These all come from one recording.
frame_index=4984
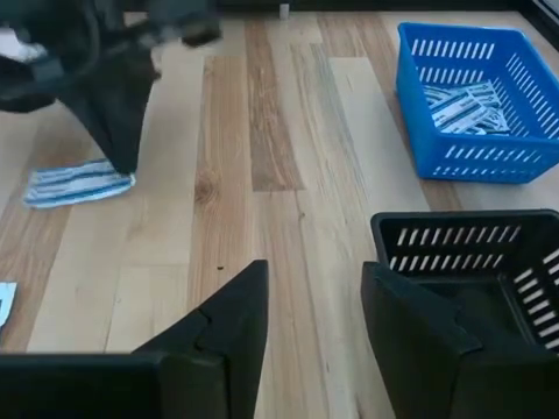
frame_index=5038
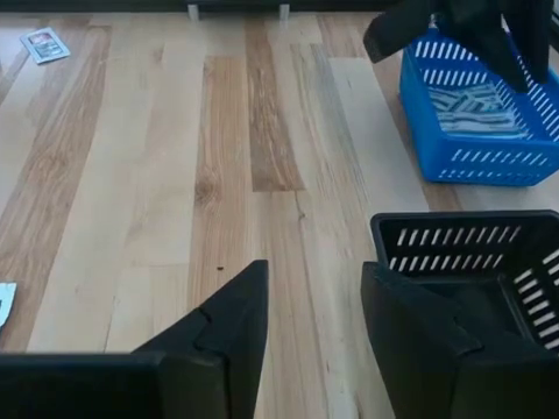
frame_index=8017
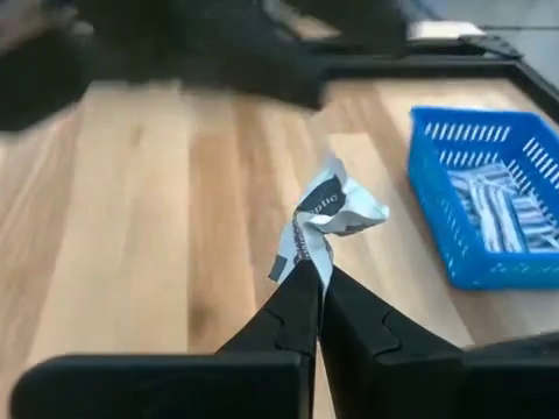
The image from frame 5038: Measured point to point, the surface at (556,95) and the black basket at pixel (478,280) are 16 centimetres apart.
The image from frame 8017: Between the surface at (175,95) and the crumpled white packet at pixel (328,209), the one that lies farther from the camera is the surface at (175,95).
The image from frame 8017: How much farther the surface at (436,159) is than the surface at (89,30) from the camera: 16 centimetres.
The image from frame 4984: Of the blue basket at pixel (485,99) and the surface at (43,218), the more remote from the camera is the blue basket at pixel (485,99).
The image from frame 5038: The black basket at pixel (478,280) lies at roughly 24 centimetres from the camera.
